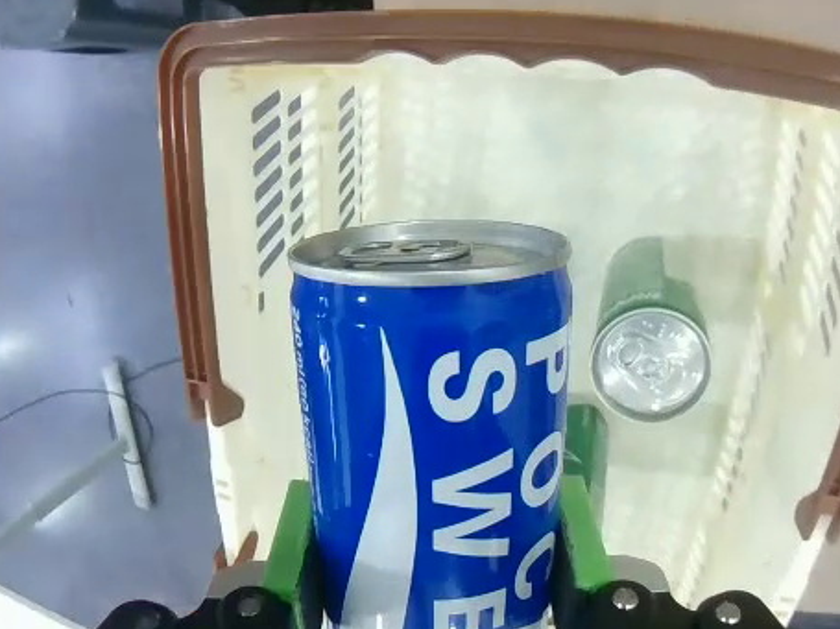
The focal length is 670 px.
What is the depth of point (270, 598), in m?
0.101
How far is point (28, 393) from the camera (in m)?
1.984
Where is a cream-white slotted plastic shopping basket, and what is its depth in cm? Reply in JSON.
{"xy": [781, 166], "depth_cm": 32.2}
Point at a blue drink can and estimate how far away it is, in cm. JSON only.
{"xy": [429, 323], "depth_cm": 9.9}
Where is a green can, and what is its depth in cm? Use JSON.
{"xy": [650, 353], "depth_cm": 26.3}
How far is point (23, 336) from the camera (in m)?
1.897
